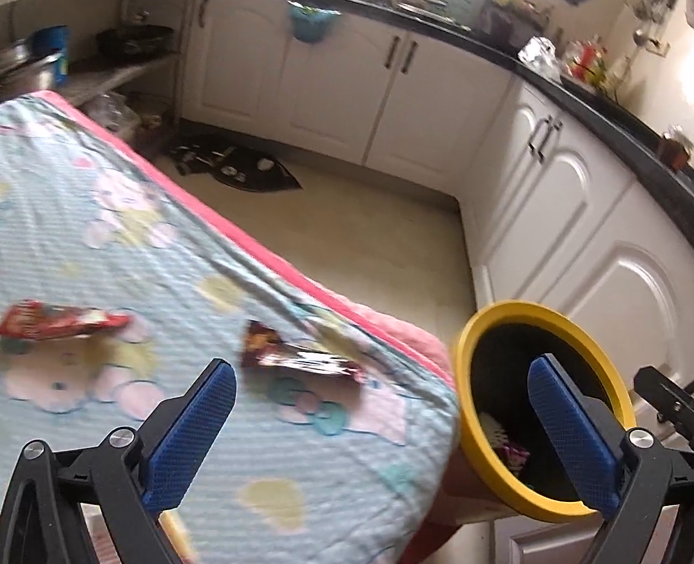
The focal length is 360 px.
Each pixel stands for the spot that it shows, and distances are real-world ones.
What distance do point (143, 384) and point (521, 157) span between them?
107.0 centimetres

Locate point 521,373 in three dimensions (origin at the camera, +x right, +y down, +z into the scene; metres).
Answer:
(0.243, 0.132, 0.454)

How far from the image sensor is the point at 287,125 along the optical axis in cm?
134.8

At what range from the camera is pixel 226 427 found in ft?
0.63

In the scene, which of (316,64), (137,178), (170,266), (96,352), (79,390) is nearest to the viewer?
(79,390)

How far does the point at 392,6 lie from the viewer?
1122mm

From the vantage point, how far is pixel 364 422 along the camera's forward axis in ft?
0.70

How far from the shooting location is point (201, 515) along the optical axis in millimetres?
151

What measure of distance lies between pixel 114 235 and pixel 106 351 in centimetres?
10.7

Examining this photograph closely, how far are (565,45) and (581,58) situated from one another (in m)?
0.31

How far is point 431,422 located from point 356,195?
1.30 meters

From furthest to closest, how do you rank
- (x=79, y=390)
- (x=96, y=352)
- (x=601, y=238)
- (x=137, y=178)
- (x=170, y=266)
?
1. (x=601, y=238)
2. (x=137, y=178)
3. (x=170, y=266)
4. (x=96, y=352)
5. (x=79, y=390)

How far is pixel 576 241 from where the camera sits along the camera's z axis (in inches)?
23.95

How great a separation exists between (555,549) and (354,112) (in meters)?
1.44

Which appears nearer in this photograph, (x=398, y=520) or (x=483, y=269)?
(x=398, y=520)

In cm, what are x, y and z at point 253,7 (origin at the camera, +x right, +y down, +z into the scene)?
(-36.8, -98.9, 100.8)

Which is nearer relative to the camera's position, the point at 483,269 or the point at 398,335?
the point at 398,335

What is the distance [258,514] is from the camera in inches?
6.31

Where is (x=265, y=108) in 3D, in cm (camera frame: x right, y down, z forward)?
(-33.9, -69.0, 130.4)

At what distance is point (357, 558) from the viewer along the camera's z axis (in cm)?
15.3

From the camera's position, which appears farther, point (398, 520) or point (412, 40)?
point (412, 40)

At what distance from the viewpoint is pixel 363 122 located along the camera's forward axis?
1.30m

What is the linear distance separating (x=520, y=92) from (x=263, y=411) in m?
1.24
